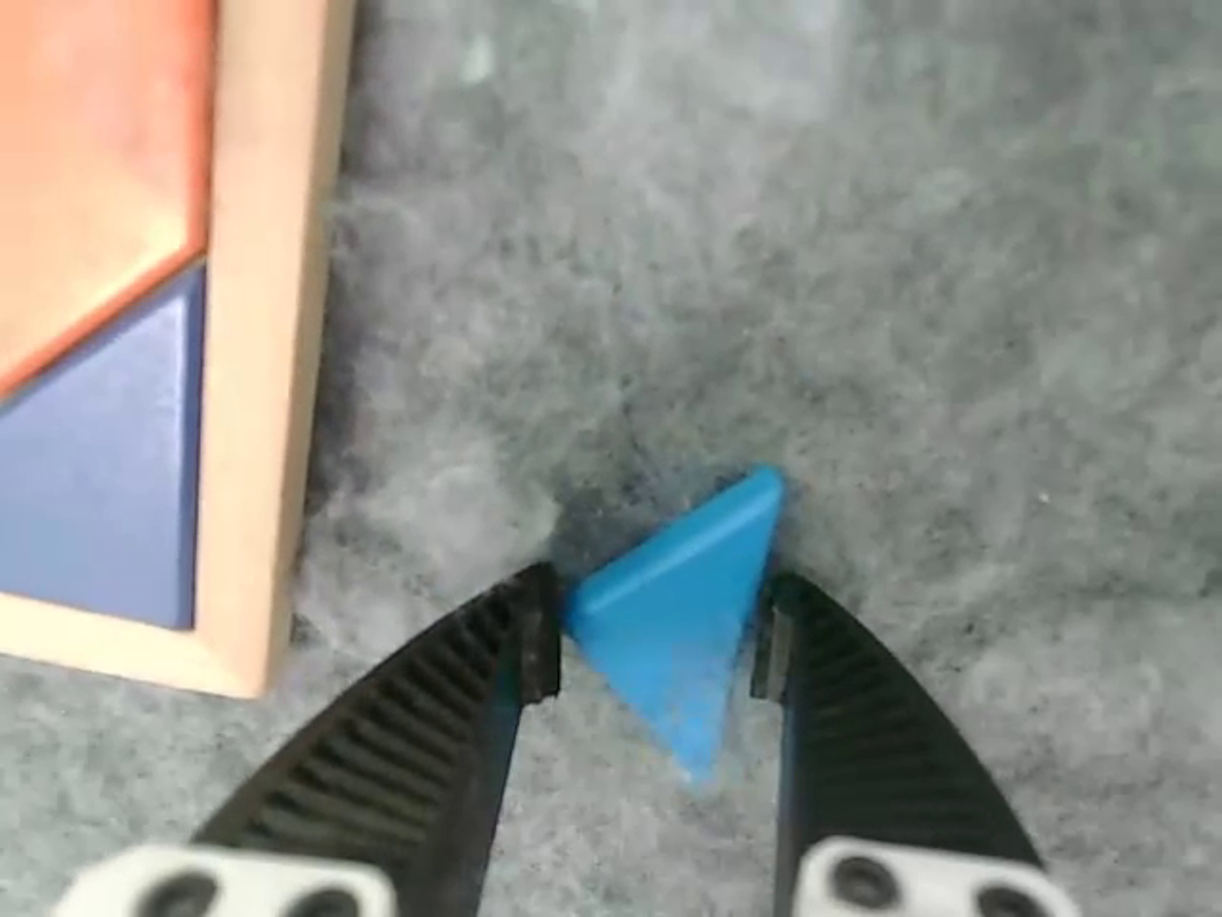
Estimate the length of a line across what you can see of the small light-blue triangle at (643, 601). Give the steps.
Real span ≈ 2.3 cm
Endpoints: (578, 584), (746, 629)
Apparent span = √((746 − 578)² + (629 − 584)²) = 174 px
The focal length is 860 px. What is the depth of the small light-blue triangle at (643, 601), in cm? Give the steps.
Distance = focal length × real span / apparent span = 860 × 2.3 / 174 = 11.4 cm
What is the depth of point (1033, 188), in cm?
9.4
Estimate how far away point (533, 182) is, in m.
0.094
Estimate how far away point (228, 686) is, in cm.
11.5
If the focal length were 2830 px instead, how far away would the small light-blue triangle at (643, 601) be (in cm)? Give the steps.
Distance = focal length × real span / apparent span = 2830 × 2.3 / 174 = 37.4 cm
